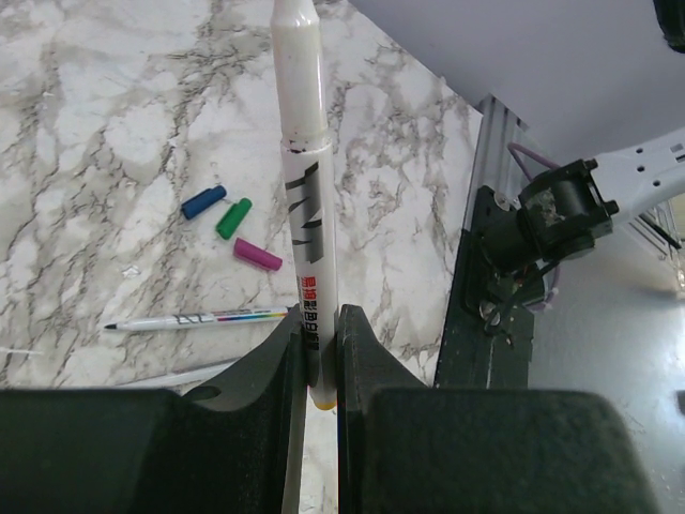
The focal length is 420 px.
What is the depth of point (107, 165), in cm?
31.4
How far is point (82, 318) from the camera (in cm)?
26.7
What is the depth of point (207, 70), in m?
0.399
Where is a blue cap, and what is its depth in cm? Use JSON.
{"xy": [203, 199], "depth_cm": 33.5}
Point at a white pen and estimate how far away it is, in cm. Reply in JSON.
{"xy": [304, 193], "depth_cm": 8.5}
